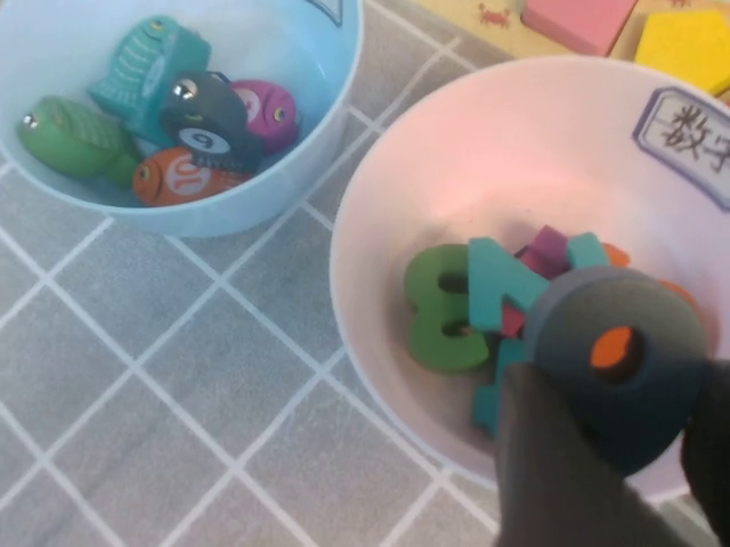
[INFO] sensor-to-pink bowl located at (513, 149) distance: 21.8cm
[INFO] point (242, 471) camera distance: 20.9cm
[INFO] the green numeral located at (445, 309) to the pink bowl located at (513, 149) straight line: 5.7cm
[INFO] 3D dist point (724, 319) to point (242, 471): 14.5cm
[INFO] point (434, 57) to point (633, 366) straight line: 17.0cm
